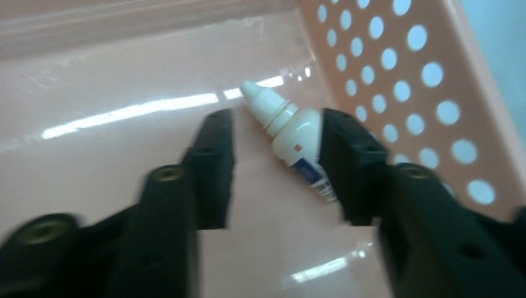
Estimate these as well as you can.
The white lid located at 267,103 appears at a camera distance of 141 millimetres.
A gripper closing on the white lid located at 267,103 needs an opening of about 16 millimetres.
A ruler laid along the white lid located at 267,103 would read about 33 millimetres.
